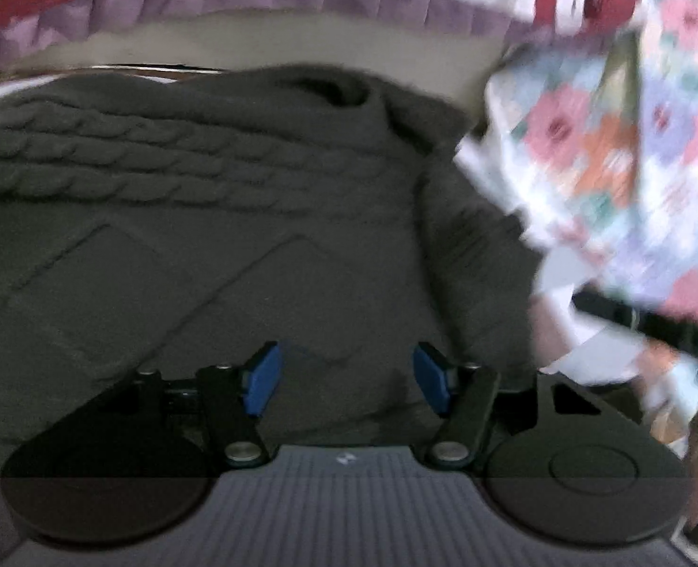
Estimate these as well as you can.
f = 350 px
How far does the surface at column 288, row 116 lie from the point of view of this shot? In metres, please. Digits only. 0.26
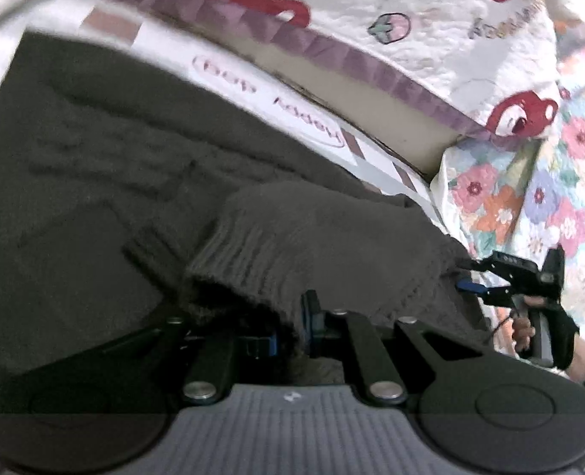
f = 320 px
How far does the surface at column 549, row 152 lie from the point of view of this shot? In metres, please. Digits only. 0.69
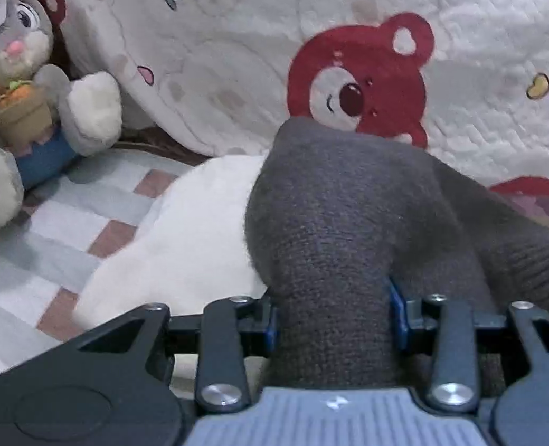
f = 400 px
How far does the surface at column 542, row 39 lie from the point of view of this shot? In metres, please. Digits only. 0.41
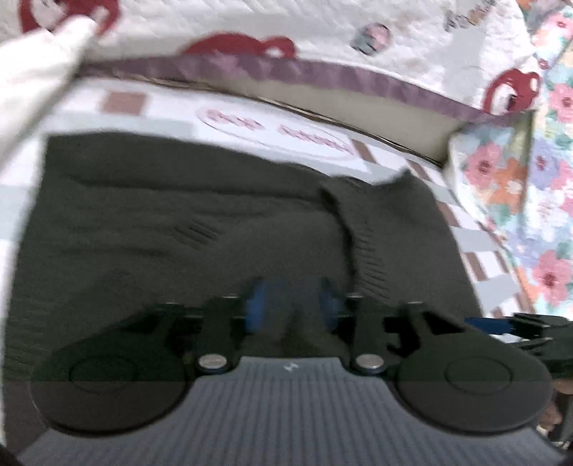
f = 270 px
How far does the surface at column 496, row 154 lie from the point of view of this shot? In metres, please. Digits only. 0.63
